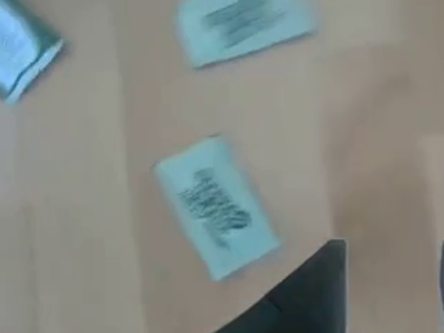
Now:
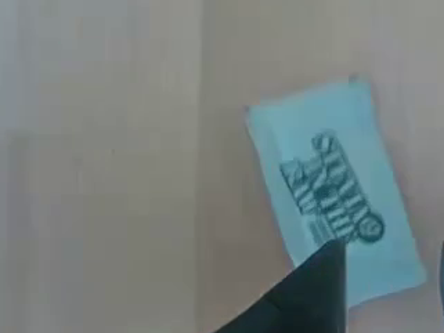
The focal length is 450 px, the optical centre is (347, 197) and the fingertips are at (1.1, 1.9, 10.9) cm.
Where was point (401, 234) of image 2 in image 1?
[259, 220]
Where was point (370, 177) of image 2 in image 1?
[234, 190]
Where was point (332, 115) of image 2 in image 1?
[204, 158]
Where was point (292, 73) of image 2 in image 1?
[178, 140]
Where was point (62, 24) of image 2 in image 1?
[44, 135]
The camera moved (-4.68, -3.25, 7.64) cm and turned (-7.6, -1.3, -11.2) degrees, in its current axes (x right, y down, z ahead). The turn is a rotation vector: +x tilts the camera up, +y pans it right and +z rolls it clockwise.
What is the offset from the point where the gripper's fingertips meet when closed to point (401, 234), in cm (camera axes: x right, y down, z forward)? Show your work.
Same point in image 1: (259, 220)
Lens distortion: small
With the camera's turn undone = (259, 220) rotated by (7.6, 1.3, 11.2) degrees = (272, 144)
Disparity in x = 272 - 401 = -129 px
Pixels from centre = 272 - 347 = -75 px
Depth = (focal length · move right - pixels from centre · move ahead) / disparity = (450 · (-4.68) - (-75) · 7.64) / (-129) = (-2106 - (-573)) / (-129) = -1533 / (-129) = 11.9 cm
Right of the camera = (x - centre x) · depth / focal length = (401 - 347) · 11.9 / 450 = 1.4 cm
Down from the camera = (y - centre y) · depth / focal length = (234 - 197) · 11.9 / 450 = 1.0 cm
Offset = (right, down, depth) - fingertips = (1.4, 1.0, 11.9) - (1.1, 1.9, 10.9) = (0.3, -0.9, 1.0) cm
Between the fingers? maybe
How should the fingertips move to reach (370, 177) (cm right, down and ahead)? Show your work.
Same point in image 1: (234, 190)
Lens distortion: small
With the camera's turn undone = (234, 190) rotated by (7.6, 1.3, 11.2) degrees = (253, 109)
Disparity in x = 253 - 370 = -117 px
Pixels from centre = 253 - 347 = -94 px
Depth = (focal length · move right - pixels from centre · move ahead) / disparity = (450 · (-4.68) - (-94) · 7.64) / (-117) = (-2106 - (-718.16)) / (-117) = -1387.84 / (-117) = 11.9 cm
Right of the camera = (x - centre x) · depth / focal length = (370 - 347) · 11.9 / 450 = 0.6 cm
Down from the camera = (y - centre y) · depth / focal length = (177 - 197) · 11.9 / 450 = -0.5 cm
Offset = (right, down, depth) - fingertips = (0.6, -0.5, 11.9) - (1.1, 1.9, 10.9) = (-0.5, -2.4, 1.0) cm
Between the fingers? no
